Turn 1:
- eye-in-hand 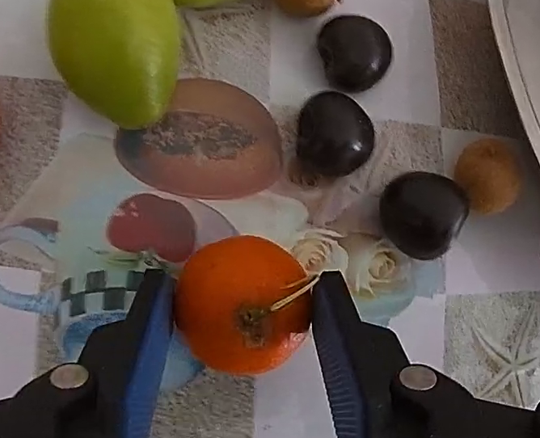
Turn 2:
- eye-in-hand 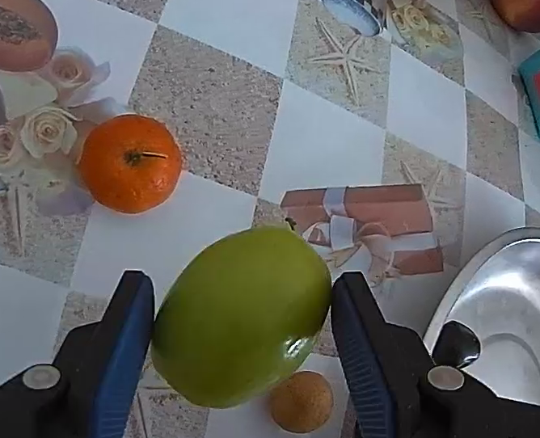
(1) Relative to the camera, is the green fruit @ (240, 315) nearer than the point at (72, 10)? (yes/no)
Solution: Yes.
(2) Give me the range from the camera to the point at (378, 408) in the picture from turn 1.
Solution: 3.0 inches.
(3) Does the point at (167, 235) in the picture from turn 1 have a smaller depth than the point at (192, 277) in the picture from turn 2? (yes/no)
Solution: No.
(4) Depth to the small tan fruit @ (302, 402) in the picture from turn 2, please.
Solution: 7.4 inches.
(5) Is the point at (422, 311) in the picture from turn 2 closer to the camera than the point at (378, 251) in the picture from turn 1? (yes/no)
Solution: No.
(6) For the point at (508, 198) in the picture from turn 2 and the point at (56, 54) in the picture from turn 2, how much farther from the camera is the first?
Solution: 4.8 inches.
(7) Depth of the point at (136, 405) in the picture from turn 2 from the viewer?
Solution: 6.9 inches.
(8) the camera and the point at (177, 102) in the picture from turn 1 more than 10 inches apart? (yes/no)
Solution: No.
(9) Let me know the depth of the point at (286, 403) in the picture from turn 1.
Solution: 5.8 inches.
